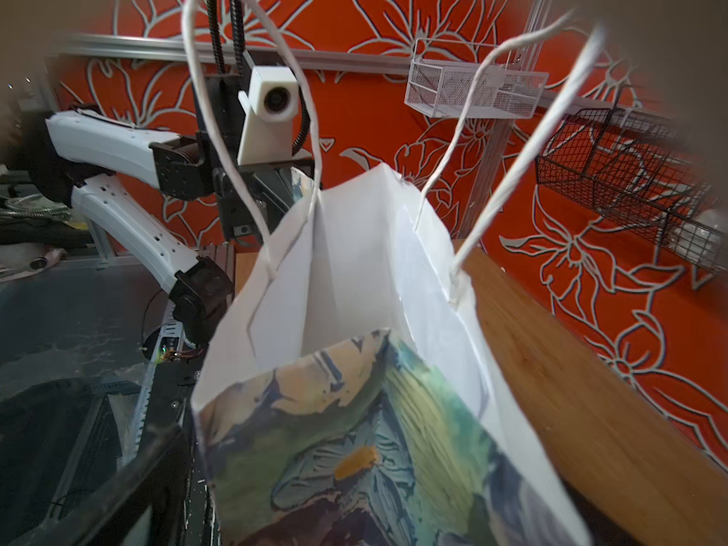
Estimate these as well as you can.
(1) Of the spot at (580,133) and the spot at (129,241), which one is farther from the camera?
Solution: The spot at (580,133)
(2) Of the spot at (320,50) and the spot at (142,228), which has the smaller depth?
Solution: The spot at (142,228)
(3) Please determine whether the spot at (76,190) is closer to the camera than the spot at (288,72). Yes or no?
Solution: No
(4) depth of the spot at (78,421)
Solution: Around 16.0 inches
(5) Estimate how far the spot at (320,50) lies from the spot at (129,241) in the physical scene.
Solution: Around 20.0 inches
